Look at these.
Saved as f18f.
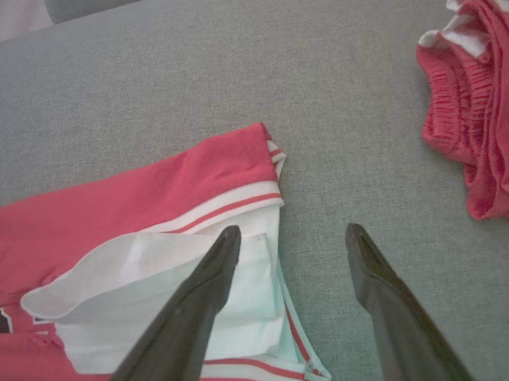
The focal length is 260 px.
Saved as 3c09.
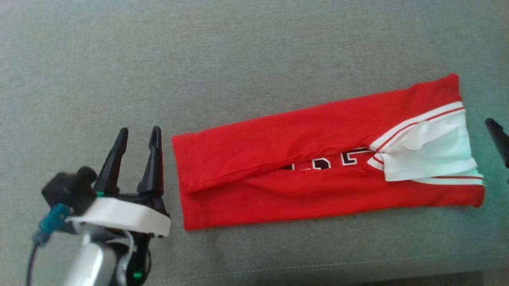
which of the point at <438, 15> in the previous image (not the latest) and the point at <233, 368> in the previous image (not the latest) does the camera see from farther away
the point at <438, 15> in the previous image (not the latest)

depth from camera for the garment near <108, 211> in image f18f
19.8 centimeters

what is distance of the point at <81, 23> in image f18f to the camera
31.5 centimeters

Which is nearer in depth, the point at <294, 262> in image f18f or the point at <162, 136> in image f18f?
the point at <294, 262> in image f18f

